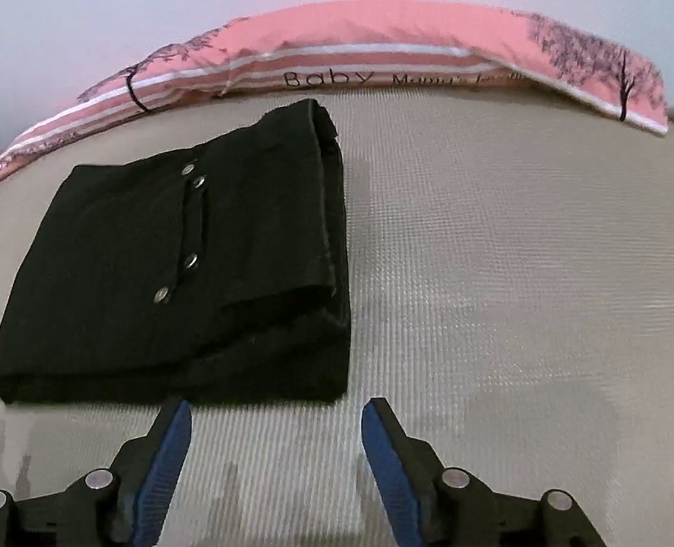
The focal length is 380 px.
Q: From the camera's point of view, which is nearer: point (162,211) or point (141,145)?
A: Point (162,211).
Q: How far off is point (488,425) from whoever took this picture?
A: Approximately 16.4 cm.
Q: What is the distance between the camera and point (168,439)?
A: Approximately 8.5 cm.
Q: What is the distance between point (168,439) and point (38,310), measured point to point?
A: Approximately 19.6 cm.
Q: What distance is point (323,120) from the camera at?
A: Approximately 24.2 cm.
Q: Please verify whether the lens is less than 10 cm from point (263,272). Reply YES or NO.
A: NO.
